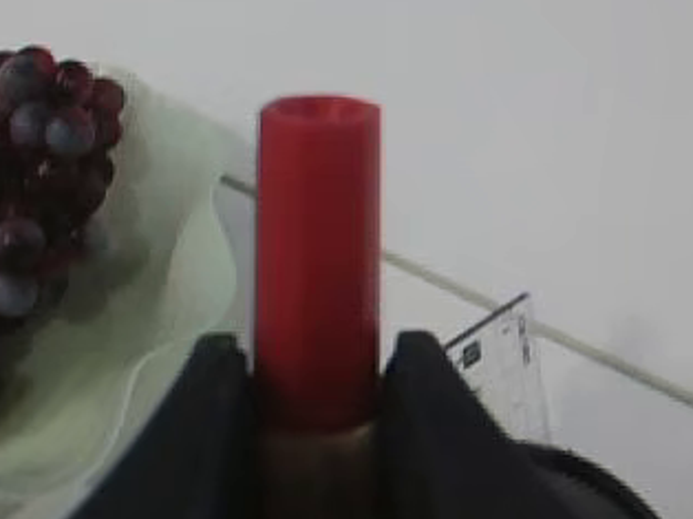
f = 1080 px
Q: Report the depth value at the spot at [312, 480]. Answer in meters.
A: 0.11 meters
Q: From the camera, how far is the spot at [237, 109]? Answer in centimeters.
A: 52 centimeters
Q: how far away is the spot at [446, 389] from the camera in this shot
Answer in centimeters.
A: 10 centimeters
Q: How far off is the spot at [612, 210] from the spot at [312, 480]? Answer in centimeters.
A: 36 centimeters
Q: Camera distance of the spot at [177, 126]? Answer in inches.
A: 17 inches
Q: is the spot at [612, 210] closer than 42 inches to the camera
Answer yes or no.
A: yes
